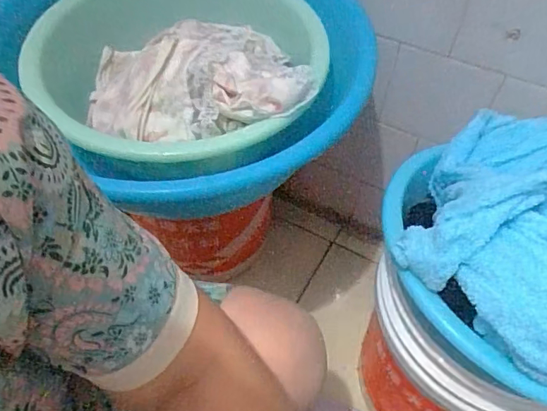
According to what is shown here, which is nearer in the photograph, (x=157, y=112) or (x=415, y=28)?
(x=157, y=112)

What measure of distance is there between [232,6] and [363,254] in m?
0.561

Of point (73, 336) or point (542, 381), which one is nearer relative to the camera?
point (73, 336)

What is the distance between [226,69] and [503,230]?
12.58 inches

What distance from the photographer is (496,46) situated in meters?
0.653

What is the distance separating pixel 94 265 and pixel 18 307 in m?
0.042

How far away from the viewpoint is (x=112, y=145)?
19.01 inches

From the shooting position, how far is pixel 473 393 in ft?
1.646

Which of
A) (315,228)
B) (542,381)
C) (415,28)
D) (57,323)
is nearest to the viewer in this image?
(57,323)

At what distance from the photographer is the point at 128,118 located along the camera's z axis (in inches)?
20.27

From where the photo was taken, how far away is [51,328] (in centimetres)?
24.9

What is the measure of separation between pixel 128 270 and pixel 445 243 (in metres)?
0.270

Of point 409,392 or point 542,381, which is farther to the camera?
point 409,392

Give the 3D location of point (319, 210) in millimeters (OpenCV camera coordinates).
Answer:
(99, 11, 1032)

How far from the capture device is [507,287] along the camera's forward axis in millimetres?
379

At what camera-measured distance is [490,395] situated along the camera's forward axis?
0.489 metres

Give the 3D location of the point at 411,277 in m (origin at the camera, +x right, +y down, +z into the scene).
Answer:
(0.131, 0.069, 0.452)

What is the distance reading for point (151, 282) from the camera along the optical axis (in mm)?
287

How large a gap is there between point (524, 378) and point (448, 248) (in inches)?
4.93

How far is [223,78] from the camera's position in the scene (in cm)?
50.9

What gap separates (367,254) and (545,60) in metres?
0.500

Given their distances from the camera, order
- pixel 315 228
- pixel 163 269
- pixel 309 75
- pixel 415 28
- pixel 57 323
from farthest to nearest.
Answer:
1. pixel 315 228
2. pixel 415 28
3. pixel 309 75
4. pixel 163 269
5. pixel 57 323

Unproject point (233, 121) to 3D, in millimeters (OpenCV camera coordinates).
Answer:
(-44, -91, 517)
